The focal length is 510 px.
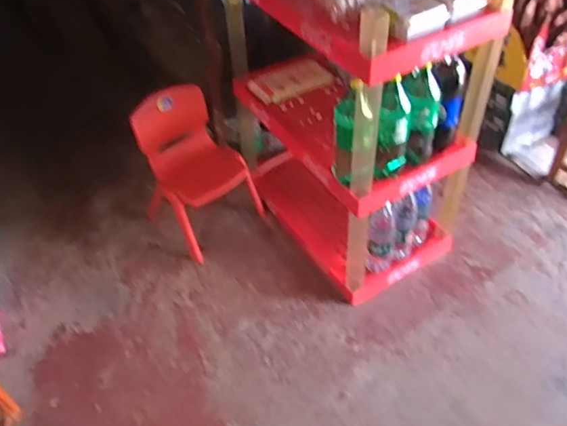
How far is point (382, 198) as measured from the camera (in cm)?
142.0

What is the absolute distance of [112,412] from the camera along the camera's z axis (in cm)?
146.4

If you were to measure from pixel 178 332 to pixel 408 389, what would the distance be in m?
0.710

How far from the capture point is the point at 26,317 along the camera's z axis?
1667mm

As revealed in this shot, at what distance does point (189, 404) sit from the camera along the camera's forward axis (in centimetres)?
148.1

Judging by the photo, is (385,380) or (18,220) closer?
(385,380)

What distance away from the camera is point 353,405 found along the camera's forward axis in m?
1.429

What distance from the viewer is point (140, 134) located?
65.53 inches

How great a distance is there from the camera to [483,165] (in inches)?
77.60

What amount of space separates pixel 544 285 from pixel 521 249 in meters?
0.158

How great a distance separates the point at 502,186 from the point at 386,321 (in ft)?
2.444

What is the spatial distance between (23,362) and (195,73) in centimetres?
128.2

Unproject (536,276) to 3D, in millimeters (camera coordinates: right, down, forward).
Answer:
(824, 205, 1634)

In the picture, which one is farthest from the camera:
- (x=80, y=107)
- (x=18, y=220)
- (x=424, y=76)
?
(x=80, y=107)

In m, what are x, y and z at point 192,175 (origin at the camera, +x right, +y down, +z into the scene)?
(-0.301, -0.126, 1.725)

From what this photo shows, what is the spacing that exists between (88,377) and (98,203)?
69.2 cm

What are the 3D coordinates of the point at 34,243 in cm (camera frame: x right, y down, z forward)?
(-85.4, 10.4, 182.7)

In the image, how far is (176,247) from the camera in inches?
73.18

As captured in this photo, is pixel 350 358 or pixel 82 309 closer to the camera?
pixel 350 358

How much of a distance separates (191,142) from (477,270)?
1050 millimetres

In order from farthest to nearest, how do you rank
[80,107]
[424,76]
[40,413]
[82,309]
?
1. [80,107]
2. [82,309]
3. [40,413]
4. [424,76]

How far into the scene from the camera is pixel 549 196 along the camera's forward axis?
1832 mm

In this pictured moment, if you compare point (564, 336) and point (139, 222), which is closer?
point (564, 336)
